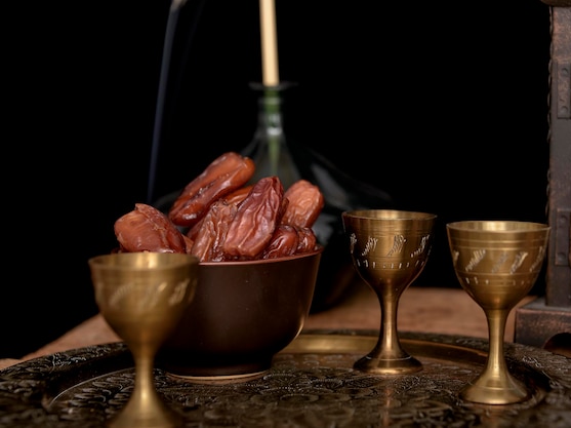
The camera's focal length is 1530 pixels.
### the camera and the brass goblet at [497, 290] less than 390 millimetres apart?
nope

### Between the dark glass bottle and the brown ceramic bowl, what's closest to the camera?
Should be the brown ceramic bowl.

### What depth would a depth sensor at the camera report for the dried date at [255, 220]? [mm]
Its depth is about 751 millimetres.

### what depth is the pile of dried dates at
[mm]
About 761 millimetres from the camera.

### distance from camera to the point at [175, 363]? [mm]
The depth is 765 millimetres.

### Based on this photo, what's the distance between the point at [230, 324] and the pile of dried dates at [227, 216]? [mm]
About 54 millimetres.

